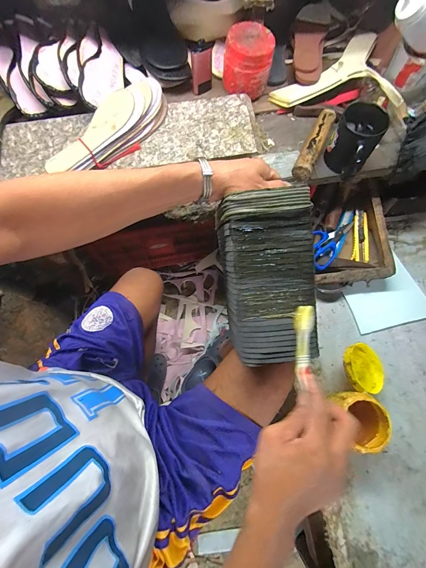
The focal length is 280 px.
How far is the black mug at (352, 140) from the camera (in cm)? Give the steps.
Edge pixels: (376, 103), (332, 172)
Physical size ≈ 15.2 cm
Apparent size = √((376 − 332)² + (172 − 103)²) = 82 px
Distance = focal length × physical size ÷ apparent size = 280 × 15.2 ÷ 82 = 51.9 cm
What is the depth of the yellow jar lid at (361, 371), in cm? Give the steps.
Edge pixels: (363, 342), (363, 392)
Physical size ≈ 9.4 cm
Apparent size = 392 − 342 = 50 px
Distance = focal length × physical size ÷ apparent size = 280 × 9.4 ÷ 50 = 52.6 cm
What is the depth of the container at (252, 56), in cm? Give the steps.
Edge pixels: (255, 21), (240, 94)
Physical size ≈ 15.6 cm
Apparent size = √((255 − 240)² + (94 − 21)²) = 75 px
Distance = focal length × physical size ÷ apparent size = 280 × 15.6 ÷ 75 = 58.2 cm
